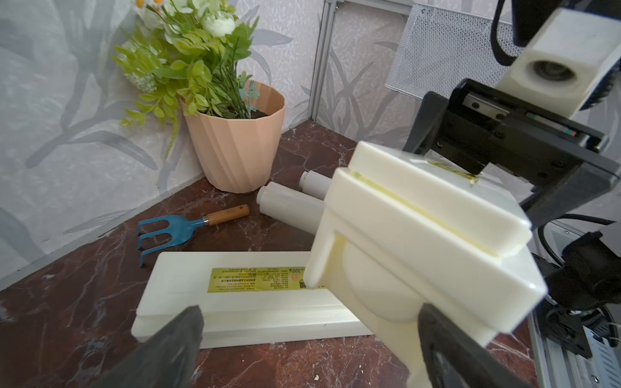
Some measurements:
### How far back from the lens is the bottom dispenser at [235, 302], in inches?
10 inches

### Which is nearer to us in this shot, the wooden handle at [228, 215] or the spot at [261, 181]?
the wooden handle at [228, 215]

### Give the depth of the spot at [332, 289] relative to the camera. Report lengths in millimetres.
135 millimetres

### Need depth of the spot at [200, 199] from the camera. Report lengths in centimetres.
47 centimetres

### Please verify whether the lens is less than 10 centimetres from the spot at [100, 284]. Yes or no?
no

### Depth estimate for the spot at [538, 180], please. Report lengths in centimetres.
17 centimetres

